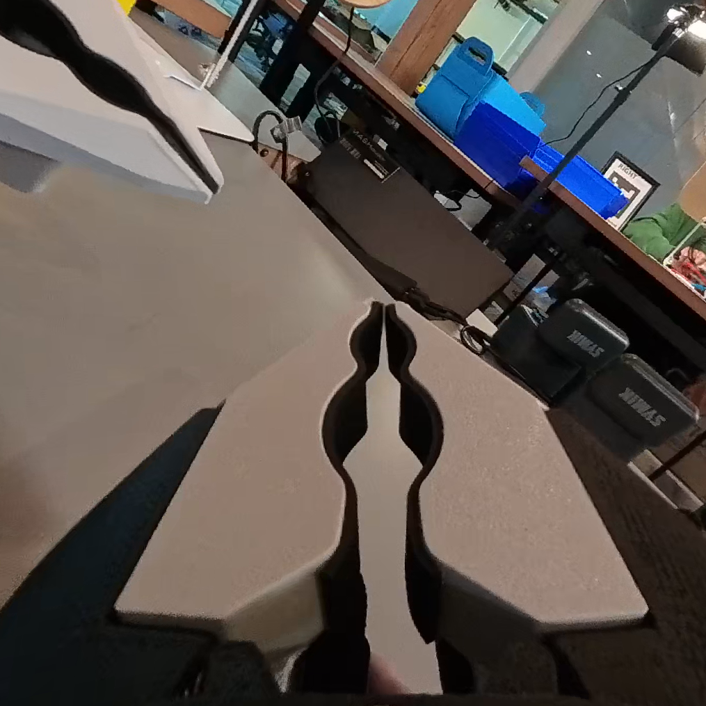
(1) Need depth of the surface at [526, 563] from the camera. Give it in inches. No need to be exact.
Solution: 3
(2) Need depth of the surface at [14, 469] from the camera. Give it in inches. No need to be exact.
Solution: 6
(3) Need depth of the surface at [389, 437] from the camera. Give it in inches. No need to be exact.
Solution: 11
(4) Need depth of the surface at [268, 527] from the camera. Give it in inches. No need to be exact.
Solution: 3
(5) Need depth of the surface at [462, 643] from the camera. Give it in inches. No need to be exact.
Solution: 3
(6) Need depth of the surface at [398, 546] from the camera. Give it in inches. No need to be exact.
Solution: 9
